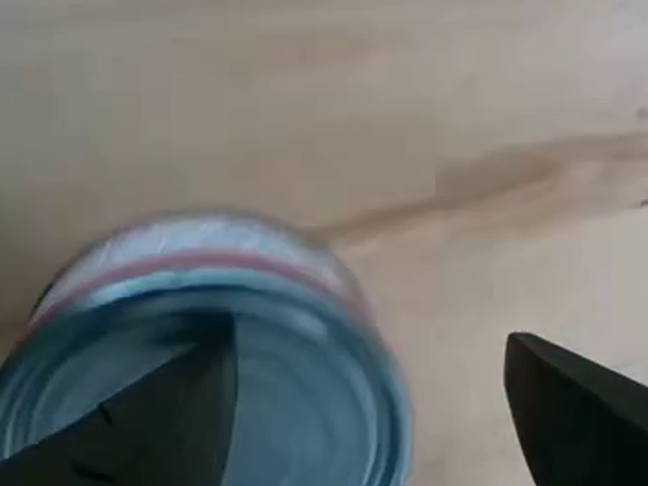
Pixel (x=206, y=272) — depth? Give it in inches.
around 3.9 in
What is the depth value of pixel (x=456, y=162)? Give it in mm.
around 140 mm
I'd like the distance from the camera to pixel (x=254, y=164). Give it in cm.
around 13.1 cm
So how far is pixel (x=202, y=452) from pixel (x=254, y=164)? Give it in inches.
around 2.7 in
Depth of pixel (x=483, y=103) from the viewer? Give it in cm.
around 13.6 cm
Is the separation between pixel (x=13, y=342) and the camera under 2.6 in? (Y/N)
N
